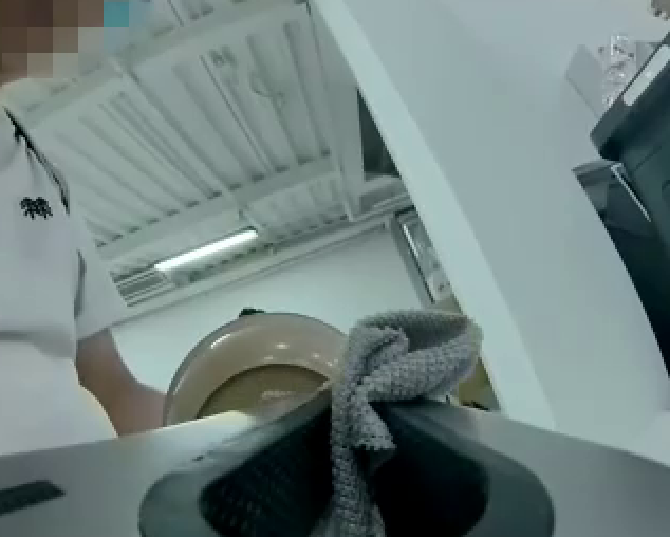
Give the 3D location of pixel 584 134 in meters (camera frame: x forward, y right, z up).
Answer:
(1.472, 1.473, 0.773)

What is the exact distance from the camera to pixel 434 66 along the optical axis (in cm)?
56.2

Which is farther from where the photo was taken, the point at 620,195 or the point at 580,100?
the point at 580,100

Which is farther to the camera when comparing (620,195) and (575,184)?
(620,195)

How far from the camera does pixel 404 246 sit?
98.54 inches

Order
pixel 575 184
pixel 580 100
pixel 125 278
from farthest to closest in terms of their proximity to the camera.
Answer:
pixel 125 278 → pixel 580 100 → pixel 575 184

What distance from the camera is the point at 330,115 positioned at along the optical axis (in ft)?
7.013

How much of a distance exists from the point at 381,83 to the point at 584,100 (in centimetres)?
182.7

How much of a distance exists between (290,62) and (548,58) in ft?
5.631

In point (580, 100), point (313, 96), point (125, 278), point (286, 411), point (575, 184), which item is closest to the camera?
point (286, 411)

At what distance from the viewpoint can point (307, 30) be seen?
145.9cm

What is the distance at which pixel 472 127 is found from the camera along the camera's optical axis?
51.9 centimetres

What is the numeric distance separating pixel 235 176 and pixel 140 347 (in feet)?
8.250

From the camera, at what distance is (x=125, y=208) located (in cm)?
268.4

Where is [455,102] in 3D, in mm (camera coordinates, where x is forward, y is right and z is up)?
(536, 229, 316)

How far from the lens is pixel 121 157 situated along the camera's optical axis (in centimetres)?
211.2

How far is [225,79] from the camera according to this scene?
180.5 cm

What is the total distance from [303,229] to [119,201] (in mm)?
2000

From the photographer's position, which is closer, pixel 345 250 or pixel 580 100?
pixel 580 100

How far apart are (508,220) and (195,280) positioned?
3.851 meters

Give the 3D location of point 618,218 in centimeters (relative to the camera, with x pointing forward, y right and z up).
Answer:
(75.2, 85.3, 13.4)

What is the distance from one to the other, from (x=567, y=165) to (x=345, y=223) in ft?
10.881

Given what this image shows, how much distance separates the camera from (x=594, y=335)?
0.414 meters
